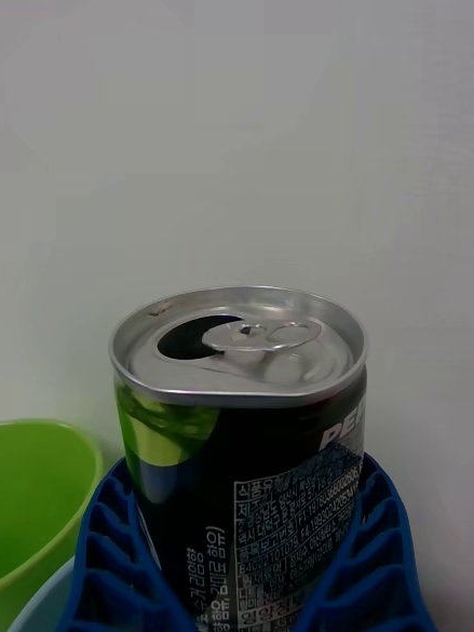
What's the distance to the spot at (262,177) from the camera position? A rough figure will do.
Answer:
21 cm
Say how far the spot at (104,367) is from the spot at (139,139). A rough figure will do.
Answer:
16 cm
depth of the spot at (8,499)
A rough figure will do.
Answer:
34 cm
